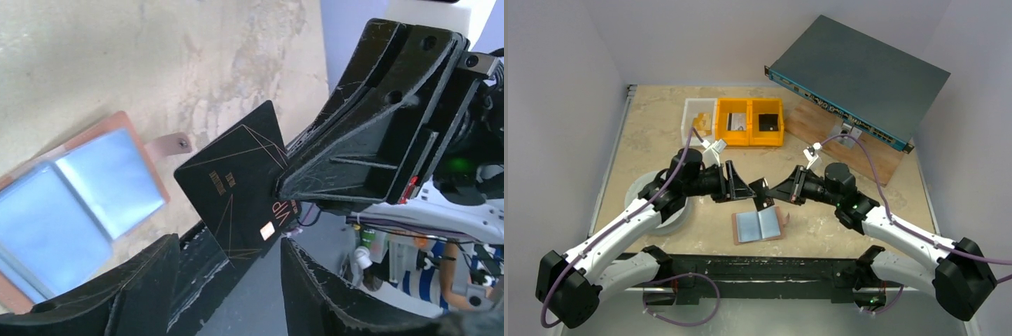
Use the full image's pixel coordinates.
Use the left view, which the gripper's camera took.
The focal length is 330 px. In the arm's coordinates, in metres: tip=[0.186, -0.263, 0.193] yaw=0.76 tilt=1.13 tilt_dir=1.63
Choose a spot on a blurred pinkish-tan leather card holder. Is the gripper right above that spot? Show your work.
Blurred pinkish-tan leather card holder: at (46, 208)
Spot straight below the gripper: (47, 207)
Gap right in the image ≈ -0.001 m
Gap up in the image ≈ -0.001 m
Image right, in the arm's axes = (cos(yaw), sin(yaw)) = (cos(0.76), sin(0.76)) = (0.725, 0.689)
Image up, in the arm's axes = (-sin(yaw), cos(yaw)) = (-0.689, 0.725)
Move = gap right × image right + gap up × image up = -0.001 × (0.725, 0.689) + (-0.001) × (-0.689, 0.725) = (0.000, -0.001) m
Goal = tip + move = (0.186, -0.263) + (0.000, -0.001) = (0.186, -0.264) m
Distance to move = √(0.000² + (-0.001)²) = 0.001 m
Lined up (within 0.02 m)? 0.001 < 0.02, so yes
